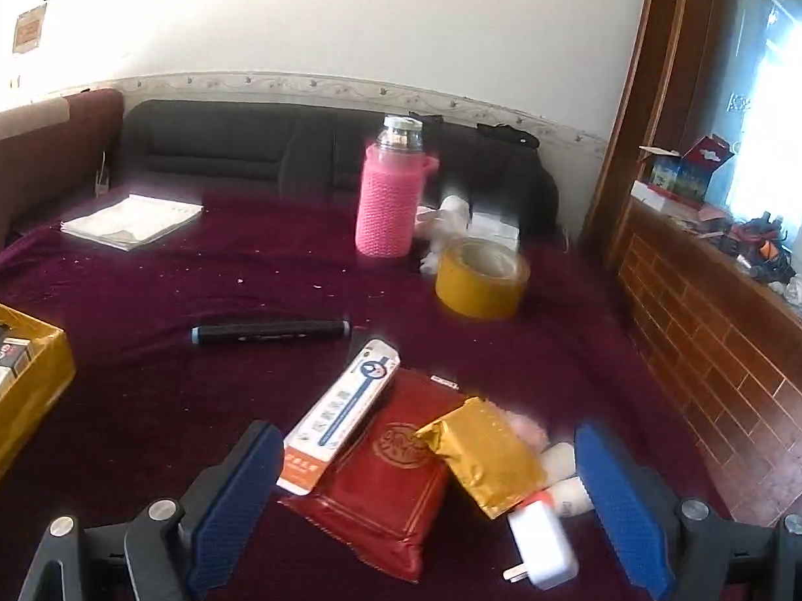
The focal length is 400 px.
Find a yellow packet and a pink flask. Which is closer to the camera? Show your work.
Yellow packet: at (474, 439), depth ≈ 23.3 cm
Pink flask: at (398, 167), depth ≈ 46.2 cm
Comparison: 23.3 < 46.2
Closer to the camera: yellow packet
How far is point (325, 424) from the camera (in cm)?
24.2
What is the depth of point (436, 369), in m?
0.357
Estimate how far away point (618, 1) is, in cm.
121.1
